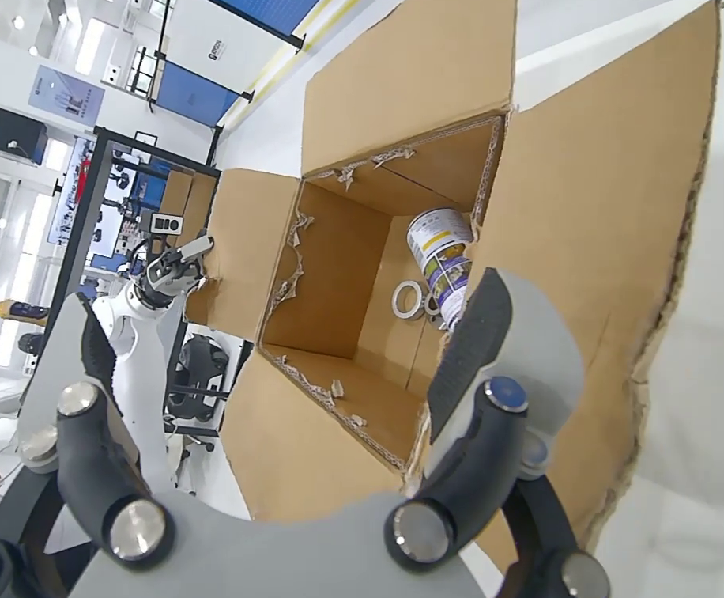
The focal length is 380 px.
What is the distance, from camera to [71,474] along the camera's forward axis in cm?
6.2

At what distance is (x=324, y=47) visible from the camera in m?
2.56

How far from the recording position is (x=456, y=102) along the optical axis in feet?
0.89

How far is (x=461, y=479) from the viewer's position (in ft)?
0.23

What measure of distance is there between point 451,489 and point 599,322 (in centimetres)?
13.3

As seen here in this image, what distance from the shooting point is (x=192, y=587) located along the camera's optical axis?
0.180 ft

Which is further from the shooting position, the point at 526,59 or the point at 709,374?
the point at 526,59

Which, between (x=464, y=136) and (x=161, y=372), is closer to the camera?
(x=464, y=136)

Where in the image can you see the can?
[445, 263]

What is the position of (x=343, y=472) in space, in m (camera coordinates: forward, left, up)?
(0.298, 0.015, -0.128)

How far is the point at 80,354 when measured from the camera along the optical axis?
83mm

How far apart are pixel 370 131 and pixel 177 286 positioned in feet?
1.23

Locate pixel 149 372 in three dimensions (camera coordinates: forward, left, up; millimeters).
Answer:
(581, 335, -125)

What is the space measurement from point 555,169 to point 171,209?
101.1 cm

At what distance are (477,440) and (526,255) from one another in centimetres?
15.1

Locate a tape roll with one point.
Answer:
(397, 304)

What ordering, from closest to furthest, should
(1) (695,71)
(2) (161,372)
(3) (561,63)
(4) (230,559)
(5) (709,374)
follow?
1. (4) (230,559)
2. (1) (695,71)
3. (5) (709,374)
4. (3) (561,63)
5. (2) (161,372)

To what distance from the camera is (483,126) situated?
270 mm

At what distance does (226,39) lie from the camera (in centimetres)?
309.4
